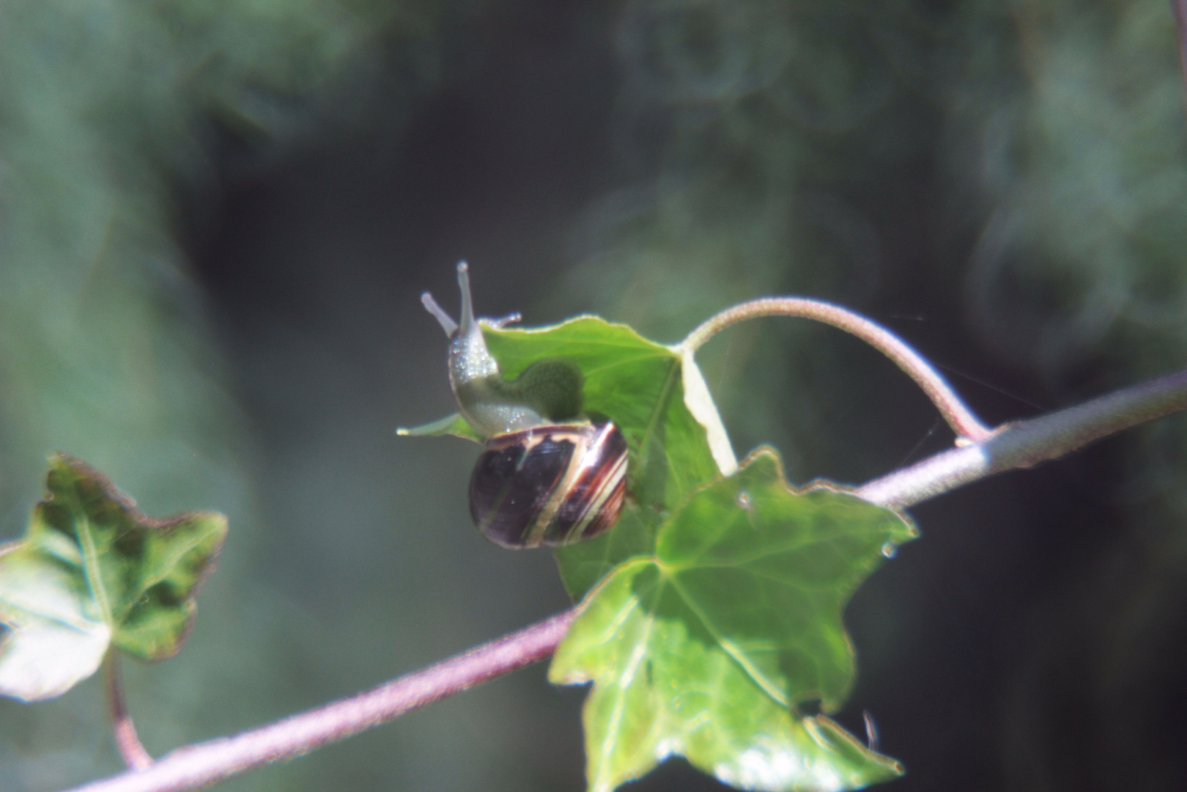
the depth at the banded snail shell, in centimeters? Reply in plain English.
Looks like 10.1 centimetres.
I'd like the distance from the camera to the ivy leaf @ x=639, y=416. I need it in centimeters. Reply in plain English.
The camera is 10.5 centimetres from the ivy leaf @ x=639, y=416.
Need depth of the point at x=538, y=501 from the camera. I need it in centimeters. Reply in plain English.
Looks like 10.4 centimetres.
